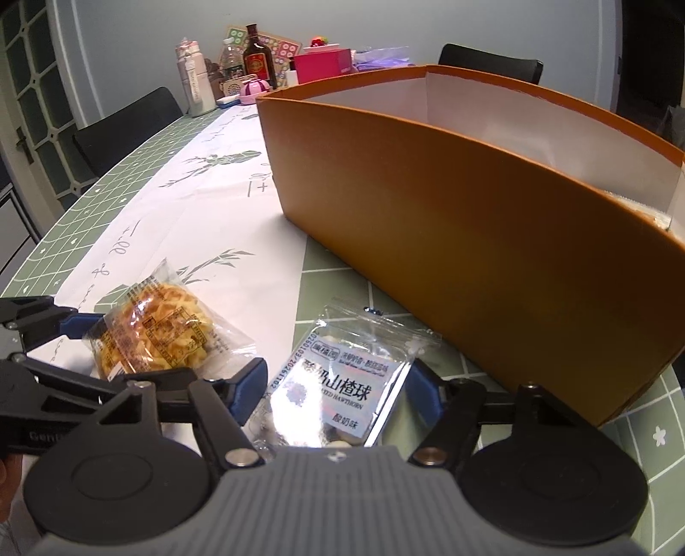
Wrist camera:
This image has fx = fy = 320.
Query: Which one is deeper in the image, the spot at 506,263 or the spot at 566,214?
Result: The spot at 506,263, it's more distant.
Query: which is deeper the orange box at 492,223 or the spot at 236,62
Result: My answer is the spot at 236,62.
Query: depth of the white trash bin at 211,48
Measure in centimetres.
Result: I'd need a view that shows the white trash bin, and this one doesn't.
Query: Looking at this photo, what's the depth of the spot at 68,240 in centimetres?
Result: The depth is 35 centimetres.
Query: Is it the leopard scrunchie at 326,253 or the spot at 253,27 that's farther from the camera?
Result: I don't see the leopard scrunchie anywhere in the frame.
